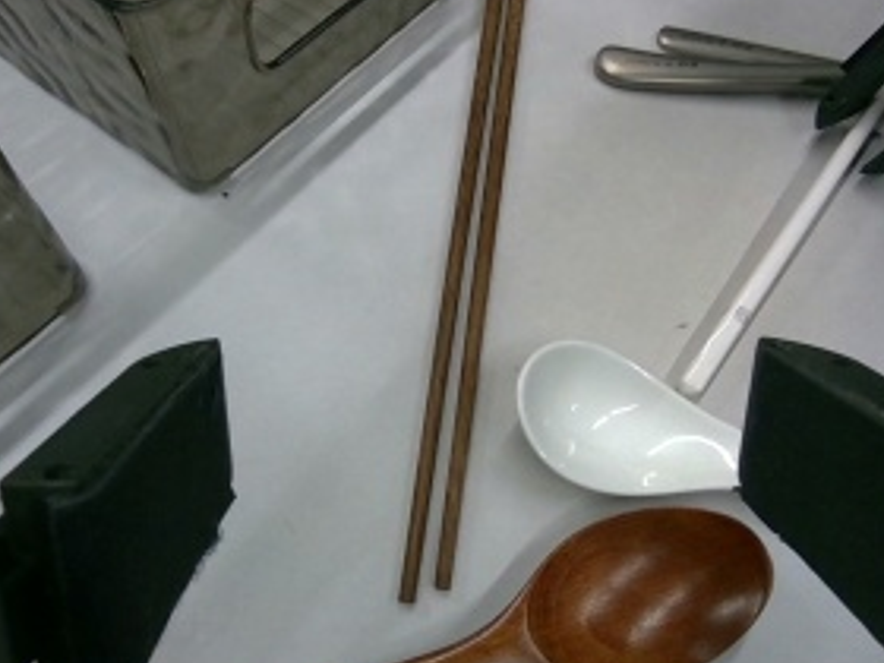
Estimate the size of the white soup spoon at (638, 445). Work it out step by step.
Real size ≈ 6.2 cm
Edges: (523, 372), (709, 491)
Size in pixels = √((709 - 523)² + (491 - 372)²) = 221 px
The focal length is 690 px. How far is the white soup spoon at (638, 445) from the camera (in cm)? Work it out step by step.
Depth = focal length · real size / size in pixels = 690 · 6.2 / 221 = 19.4 cm
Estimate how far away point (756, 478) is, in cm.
9.4
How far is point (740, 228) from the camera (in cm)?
24.6
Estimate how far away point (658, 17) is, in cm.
29.4
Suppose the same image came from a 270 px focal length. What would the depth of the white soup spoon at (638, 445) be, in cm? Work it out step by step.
Depth = focal length · real size / size in pixels = 270 · 6.2 / 221 = 7.6 cm
